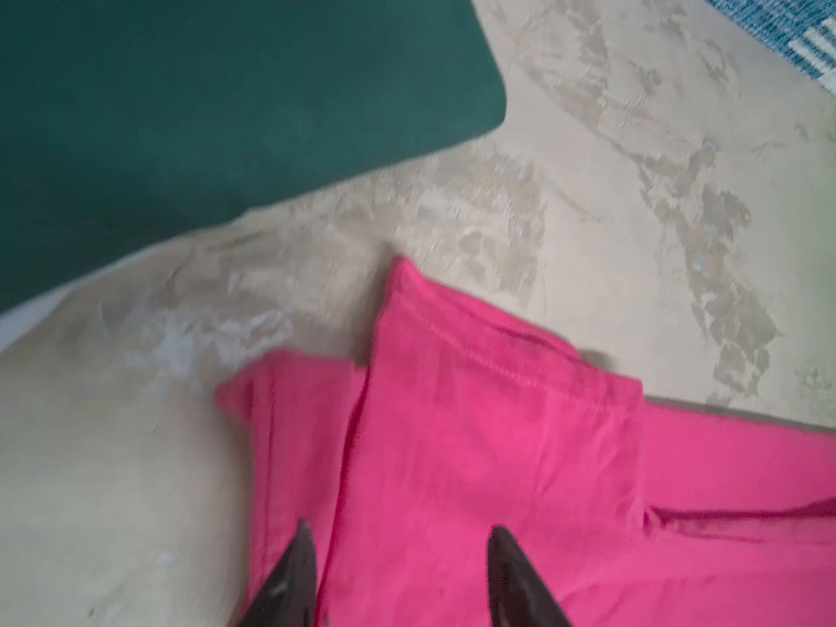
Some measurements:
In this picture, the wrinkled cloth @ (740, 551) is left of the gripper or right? Right
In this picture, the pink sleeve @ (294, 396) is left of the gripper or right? Left
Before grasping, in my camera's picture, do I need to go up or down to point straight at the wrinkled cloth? Down
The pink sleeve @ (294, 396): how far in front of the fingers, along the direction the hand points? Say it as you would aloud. Six centimetres
